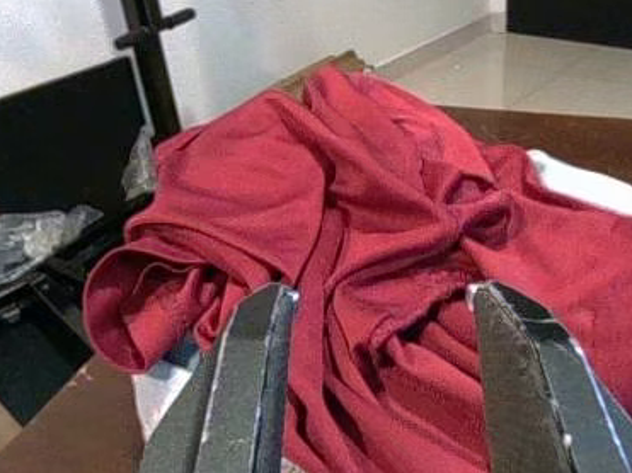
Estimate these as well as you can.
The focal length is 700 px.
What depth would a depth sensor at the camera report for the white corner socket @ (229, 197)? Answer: I can't tell, because I don't see any white corner socket.
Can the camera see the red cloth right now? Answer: yes
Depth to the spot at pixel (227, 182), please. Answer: 0.364 m
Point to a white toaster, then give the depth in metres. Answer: This image doesn't seem to have a white toaster in it.
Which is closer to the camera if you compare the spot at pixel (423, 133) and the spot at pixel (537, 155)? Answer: the spot at pixel (423, 133)
